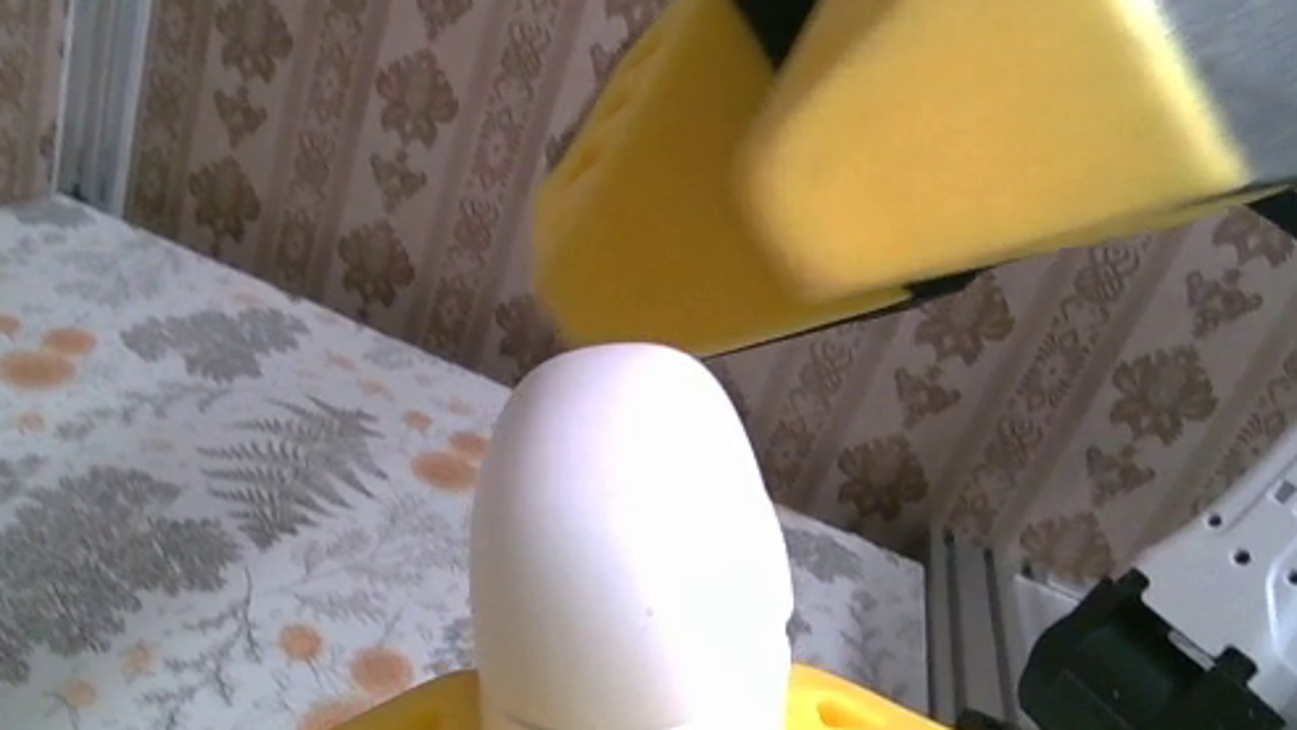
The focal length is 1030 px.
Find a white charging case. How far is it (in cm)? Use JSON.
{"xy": [623, 509], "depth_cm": 6.1}
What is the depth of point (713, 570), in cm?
6.1
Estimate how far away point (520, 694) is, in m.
0.061
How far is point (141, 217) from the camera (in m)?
0.868
